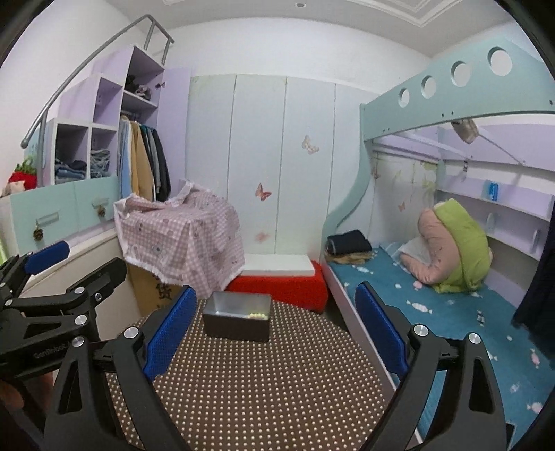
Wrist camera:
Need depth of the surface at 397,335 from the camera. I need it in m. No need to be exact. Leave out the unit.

0.07

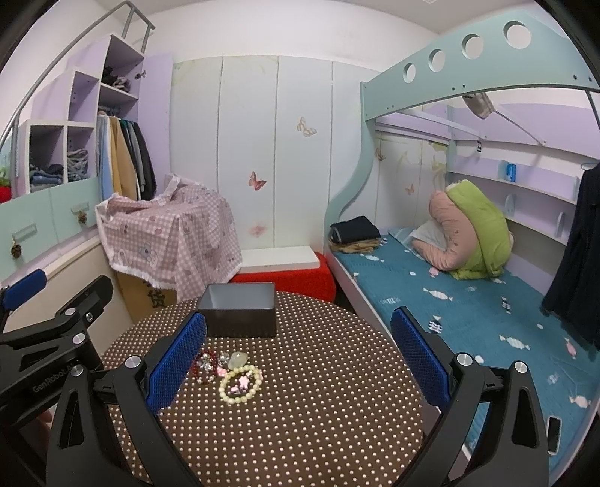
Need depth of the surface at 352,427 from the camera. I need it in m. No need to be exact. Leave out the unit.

0.23

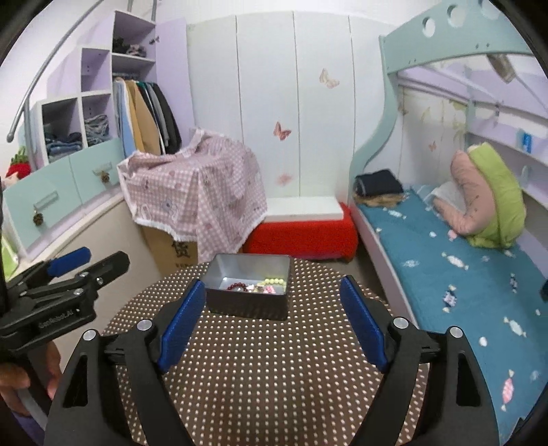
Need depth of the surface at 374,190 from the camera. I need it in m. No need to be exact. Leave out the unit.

1.24

